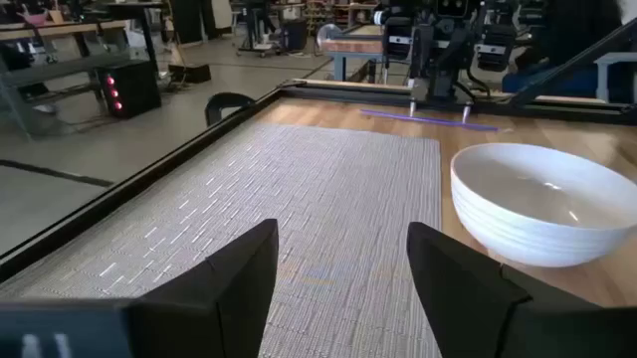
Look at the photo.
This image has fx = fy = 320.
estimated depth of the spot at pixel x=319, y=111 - 66 cm
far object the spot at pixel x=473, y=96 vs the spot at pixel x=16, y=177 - The spot at pixel x=16, y=177
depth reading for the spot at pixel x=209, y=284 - 6 cm
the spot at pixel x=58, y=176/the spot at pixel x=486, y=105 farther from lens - The spot at pixel x=58, y=176
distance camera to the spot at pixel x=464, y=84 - 73 cm
